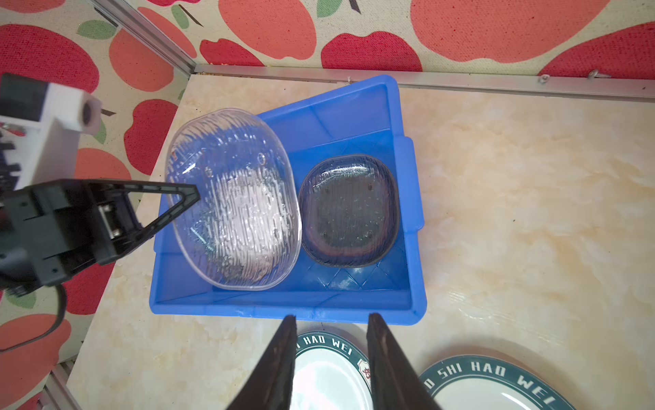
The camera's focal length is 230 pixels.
The distance between the lens and the back wall rail located at (461, 83) is 13.5 inches.
The distance between the lens and the spot at pixel (275, 304) is 10.3 inches.
The distance between the lens and the spot at pixel (192, 249) is 10.4 inches.
